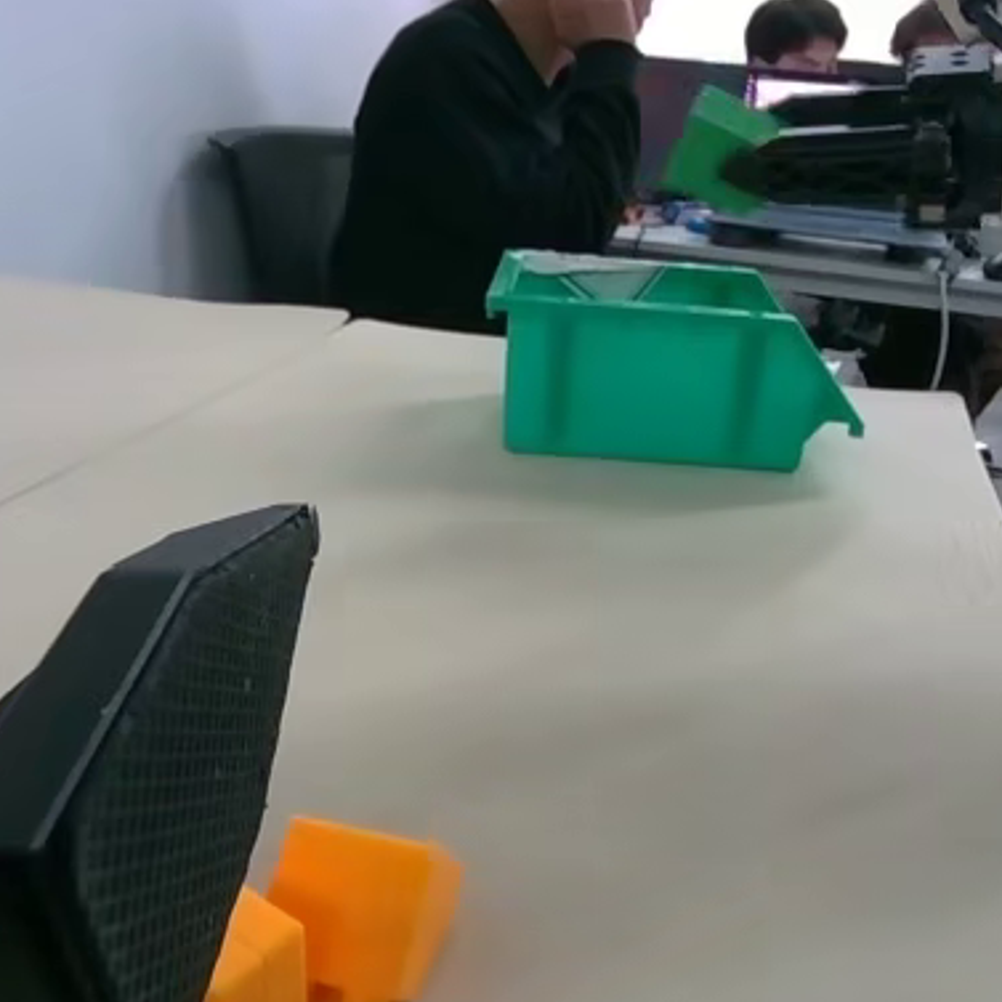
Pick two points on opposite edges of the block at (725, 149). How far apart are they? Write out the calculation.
Actual size ≈ 4.3 cm
Opposite edges: (706, 203), (743, 100)
Size in the image = sqrt((743 - 706)^2 + (203 - 100)^2) = 109 px
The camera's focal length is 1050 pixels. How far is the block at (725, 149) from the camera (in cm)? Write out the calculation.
Distance from the camera = focal length * actual size / size in the image = 1050 * 4.3 / 109 = 41.4 cm
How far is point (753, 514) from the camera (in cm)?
47.6
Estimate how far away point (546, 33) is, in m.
1.014
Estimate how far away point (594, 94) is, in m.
0.991
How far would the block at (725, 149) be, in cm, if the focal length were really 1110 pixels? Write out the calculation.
Distance from the camera = focal length * actual size / size in the image = 1110 * 4.3 / 109 = 43.8 cm
